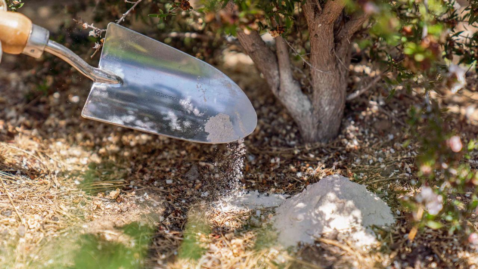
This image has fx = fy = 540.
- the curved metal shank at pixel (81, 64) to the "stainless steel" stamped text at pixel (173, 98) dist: 8.8 cm
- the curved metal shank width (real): 1.0 cm
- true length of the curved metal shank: 7.1 cm
